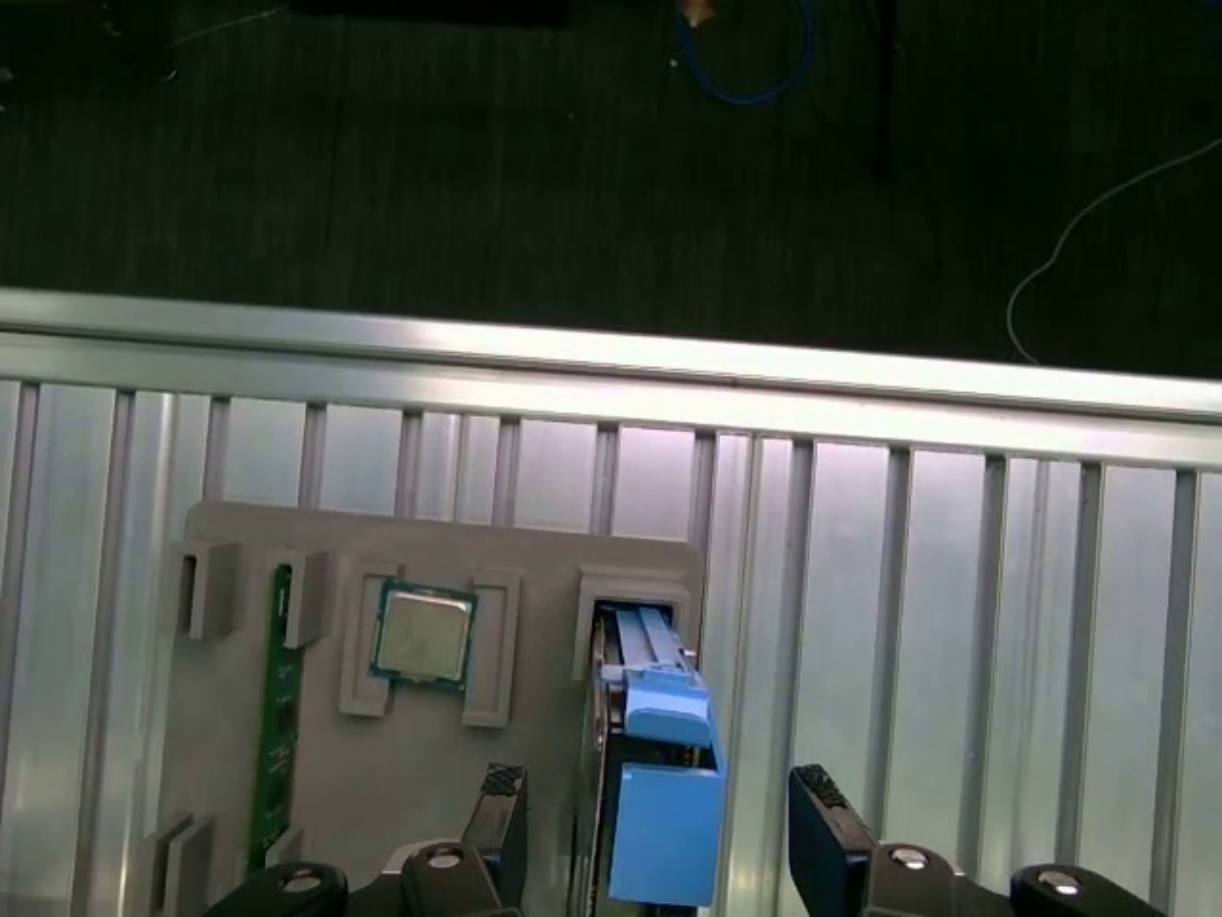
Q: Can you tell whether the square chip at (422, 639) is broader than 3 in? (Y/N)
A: N.
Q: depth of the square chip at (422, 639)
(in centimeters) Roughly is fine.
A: I'd estimate 28 cm.
